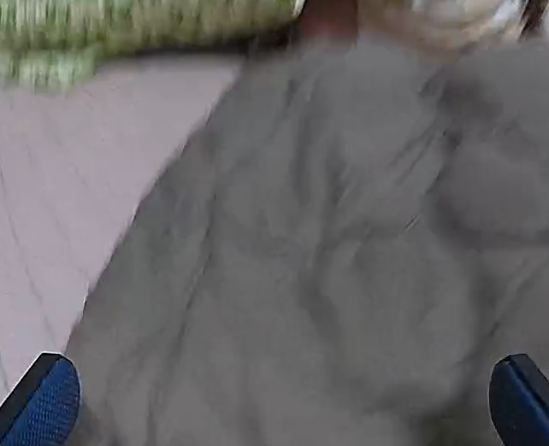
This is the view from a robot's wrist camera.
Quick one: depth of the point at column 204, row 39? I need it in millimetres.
683 mm

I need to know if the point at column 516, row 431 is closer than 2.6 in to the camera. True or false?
false

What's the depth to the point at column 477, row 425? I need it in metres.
0.128 m

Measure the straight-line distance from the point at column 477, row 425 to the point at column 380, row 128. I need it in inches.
5.7 in

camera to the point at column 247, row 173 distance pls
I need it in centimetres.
22.7 cm

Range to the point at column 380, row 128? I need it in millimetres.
236 mm

